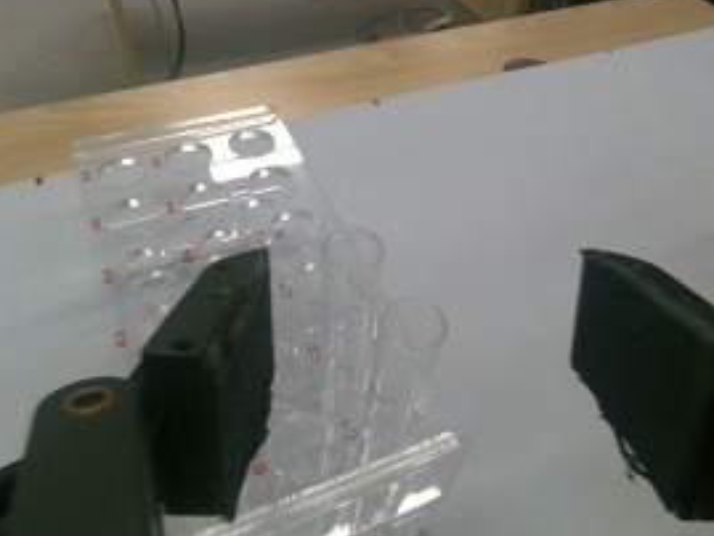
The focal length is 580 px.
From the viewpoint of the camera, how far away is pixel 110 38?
178.3cm

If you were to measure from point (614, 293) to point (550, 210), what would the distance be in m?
0.231

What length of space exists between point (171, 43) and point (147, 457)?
1883 millimetres

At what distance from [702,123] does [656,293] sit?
14.25 inches

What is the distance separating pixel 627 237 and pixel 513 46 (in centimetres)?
24.1

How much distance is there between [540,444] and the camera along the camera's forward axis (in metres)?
0.220

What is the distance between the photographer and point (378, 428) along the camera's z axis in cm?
14.6

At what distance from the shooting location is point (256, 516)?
5.11 inches

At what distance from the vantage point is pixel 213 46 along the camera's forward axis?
5.770 ft

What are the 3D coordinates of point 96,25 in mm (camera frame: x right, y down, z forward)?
(-817, -763, 1838)

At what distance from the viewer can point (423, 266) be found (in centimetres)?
27.8

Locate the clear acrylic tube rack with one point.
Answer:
(203, 192)

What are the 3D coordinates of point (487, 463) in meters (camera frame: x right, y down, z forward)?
(0.049, 0.074, 0.214)

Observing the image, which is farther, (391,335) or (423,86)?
(423,86)

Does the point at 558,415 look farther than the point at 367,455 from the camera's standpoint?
Yes

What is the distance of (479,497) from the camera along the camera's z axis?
0.205m

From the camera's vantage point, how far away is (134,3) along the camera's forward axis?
1899mm

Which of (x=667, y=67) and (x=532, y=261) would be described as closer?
(x=532, y=261)
